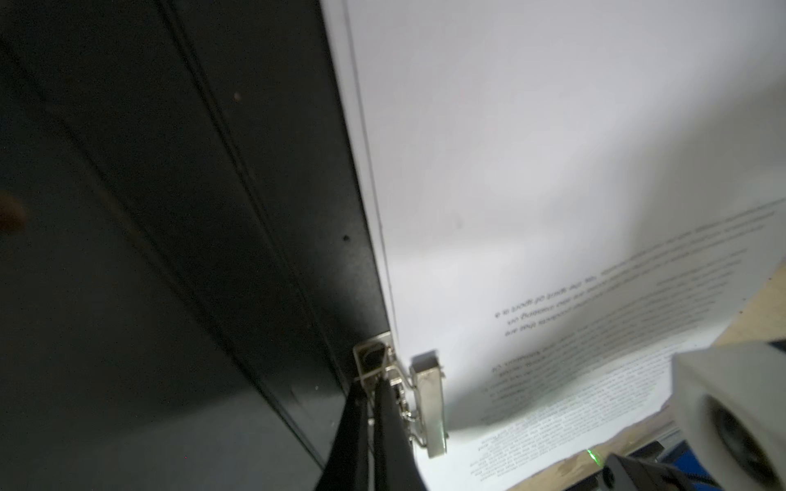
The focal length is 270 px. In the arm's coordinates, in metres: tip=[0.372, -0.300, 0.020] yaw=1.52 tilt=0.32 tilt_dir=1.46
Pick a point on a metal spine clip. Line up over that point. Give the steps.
Metal spine clip: at (427, 404)
Spot straight below the gripper: (374, 383)
Gap right in the image ≈ 0.021 m
Gap up in the image ≈ -0.015 m
Image right, in the arm's axes = (cos(yaw), sin(yaw)) = (cos(1.52), sin(1.52)) = (0.051, 0.999)
Image up, in the arm's axes = (-sin(yaw), cos(yaw)) = (-0.999, 0.051)
Move = gap right · image right + gap up · image up = 0.021 · (0.051, 0.999) + (-0.015) · (-0.999, 0.051) = (0.016, 0.020) m
Goal = tip + move = (0.372, -0.300) + (0.016, 0.020) = (0.388, -0.280) m
Distance to move = √(0.016² + 0.020²) = 0.026 m
Already lined up (within 0.02 m)? 0.026 ≥ 0.02, so no
